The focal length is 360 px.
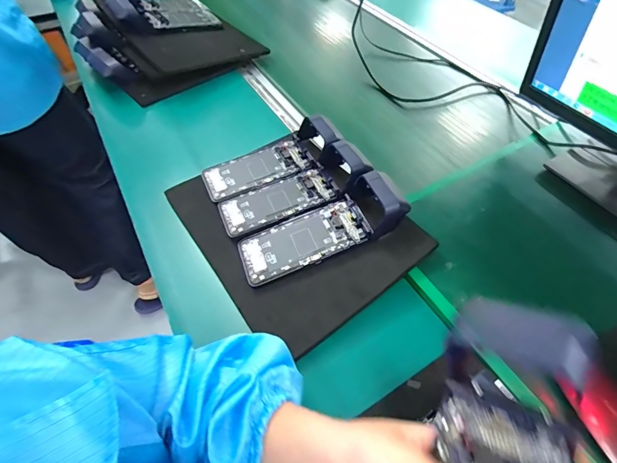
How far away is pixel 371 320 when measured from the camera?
0.439 metres

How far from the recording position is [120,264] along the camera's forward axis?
1.209 metres

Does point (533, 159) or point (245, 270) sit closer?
point (245, 270)

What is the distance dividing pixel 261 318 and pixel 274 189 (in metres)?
0.207

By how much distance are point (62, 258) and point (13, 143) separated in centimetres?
44.2

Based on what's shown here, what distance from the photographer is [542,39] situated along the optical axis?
0.507 metres

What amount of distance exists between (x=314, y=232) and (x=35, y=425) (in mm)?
341

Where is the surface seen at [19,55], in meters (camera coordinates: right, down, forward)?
(-0.538, -0.331, 0.739)

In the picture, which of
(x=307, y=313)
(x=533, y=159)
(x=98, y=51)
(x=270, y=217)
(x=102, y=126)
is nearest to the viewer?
(x=307, y=313)

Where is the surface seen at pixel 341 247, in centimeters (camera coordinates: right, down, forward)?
(4.5, 2.1, 46.0)

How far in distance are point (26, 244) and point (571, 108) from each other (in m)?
1.339

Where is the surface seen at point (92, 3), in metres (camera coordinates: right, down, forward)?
(-0.432, -0.461, 0.777)

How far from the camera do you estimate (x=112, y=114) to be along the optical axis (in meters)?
0.727

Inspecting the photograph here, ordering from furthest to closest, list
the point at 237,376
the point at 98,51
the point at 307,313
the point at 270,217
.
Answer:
the point at 98,51 → the point at 270,217 → the point at 307,313 → the point at 237,376

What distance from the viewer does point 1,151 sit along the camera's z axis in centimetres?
83.7

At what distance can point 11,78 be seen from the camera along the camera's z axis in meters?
0.742

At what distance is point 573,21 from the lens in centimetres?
45.6

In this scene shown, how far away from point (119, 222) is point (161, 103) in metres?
0.499

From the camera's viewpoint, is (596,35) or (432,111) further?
(432,111)

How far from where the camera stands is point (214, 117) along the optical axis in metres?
0.744

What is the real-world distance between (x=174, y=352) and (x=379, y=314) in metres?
0.232

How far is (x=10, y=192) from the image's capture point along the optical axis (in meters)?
0.936

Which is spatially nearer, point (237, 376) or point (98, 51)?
point (237, 376)
